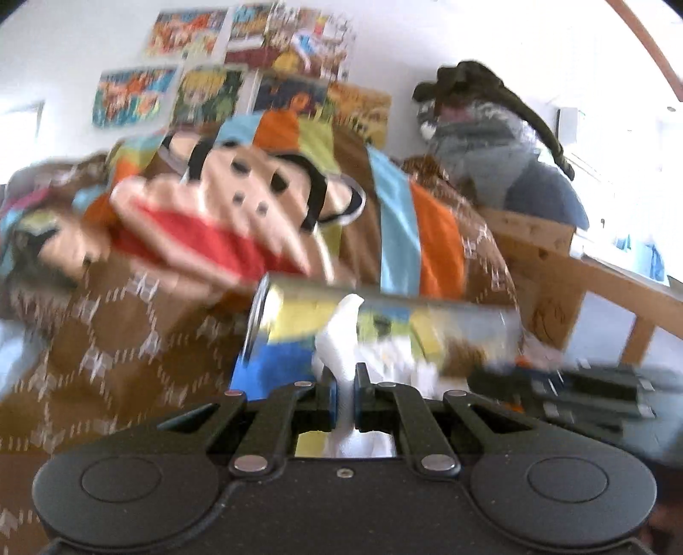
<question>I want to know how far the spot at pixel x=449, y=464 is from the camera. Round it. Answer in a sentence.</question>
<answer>The camera is separated from the spot at pixel x=449, y=464 by 6 cm.</answer>
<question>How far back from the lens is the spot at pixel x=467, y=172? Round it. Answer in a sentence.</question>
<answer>From the viewpoint of this photo, the spot at pixel x=467, y=172 is 94 cm away.</answer>
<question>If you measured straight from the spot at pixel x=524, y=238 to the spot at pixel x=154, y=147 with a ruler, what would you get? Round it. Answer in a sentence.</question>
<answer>The spot at pixel x=524, y=238 and the spot at pixel x=154, y=147 sit about 86 cm from each other.</answer>
